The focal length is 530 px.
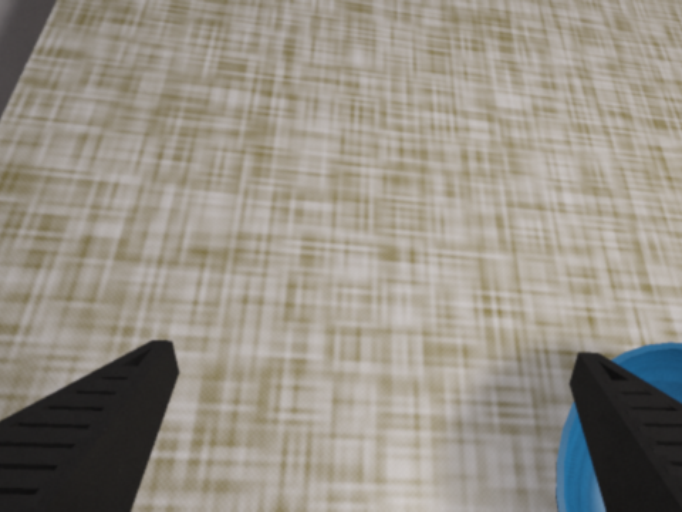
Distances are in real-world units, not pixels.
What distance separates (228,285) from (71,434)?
0.180 m

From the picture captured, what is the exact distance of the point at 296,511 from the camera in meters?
0.223

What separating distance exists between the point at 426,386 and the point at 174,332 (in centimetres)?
12.2

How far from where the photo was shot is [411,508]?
22.7 centimetres

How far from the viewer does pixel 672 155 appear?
348mm

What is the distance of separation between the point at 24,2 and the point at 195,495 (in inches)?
15.49

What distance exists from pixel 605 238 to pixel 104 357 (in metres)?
0.276

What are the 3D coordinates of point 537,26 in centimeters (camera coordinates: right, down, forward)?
(15.0, -17.5, 39.8)

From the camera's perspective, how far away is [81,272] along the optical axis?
265 millimetres

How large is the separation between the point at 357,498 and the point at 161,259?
0.147 m

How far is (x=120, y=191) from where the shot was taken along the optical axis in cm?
28.9

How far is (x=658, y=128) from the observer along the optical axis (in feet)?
1.177

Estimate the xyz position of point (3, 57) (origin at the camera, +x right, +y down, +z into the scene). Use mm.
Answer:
(-241, -142, 400)

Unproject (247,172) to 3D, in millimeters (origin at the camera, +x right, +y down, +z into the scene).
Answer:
(-52, -47, 304)

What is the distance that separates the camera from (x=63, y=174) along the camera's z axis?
291 millimetres

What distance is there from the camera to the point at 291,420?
24.1 centimetres

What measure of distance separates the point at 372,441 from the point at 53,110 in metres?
0.250

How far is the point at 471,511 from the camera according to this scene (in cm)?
22.9
